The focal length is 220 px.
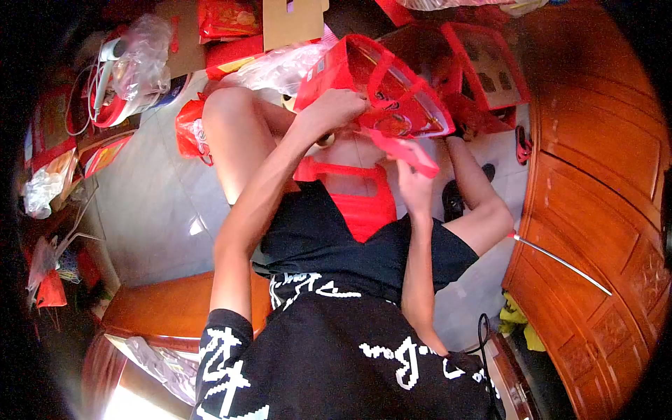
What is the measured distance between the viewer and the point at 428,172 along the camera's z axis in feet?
1.20

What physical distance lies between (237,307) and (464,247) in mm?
532

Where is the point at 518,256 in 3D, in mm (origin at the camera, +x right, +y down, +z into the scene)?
(1334, 296, 1296)

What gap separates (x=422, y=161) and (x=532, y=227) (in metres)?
1.37

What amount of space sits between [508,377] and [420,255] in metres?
6.36

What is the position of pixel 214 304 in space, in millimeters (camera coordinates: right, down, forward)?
(-181, 115, 234)

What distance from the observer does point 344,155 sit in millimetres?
815

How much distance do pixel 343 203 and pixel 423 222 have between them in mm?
250

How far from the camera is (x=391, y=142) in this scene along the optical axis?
37.8 cm

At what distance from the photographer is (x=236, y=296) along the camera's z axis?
24.3 centimetres

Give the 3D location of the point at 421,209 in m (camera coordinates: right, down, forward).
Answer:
(0.133, -0.018, 0.377)

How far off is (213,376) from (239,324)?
80 mm

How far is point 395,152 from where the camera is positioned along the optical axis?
1.231ft

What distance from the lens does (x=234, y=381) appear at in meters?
0.14

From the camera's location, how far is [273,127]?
374 mm

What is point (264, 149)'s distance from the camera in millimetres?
321

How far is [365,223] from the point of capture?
592 millimetres

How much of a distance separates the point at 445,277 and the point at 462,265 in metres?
0.06
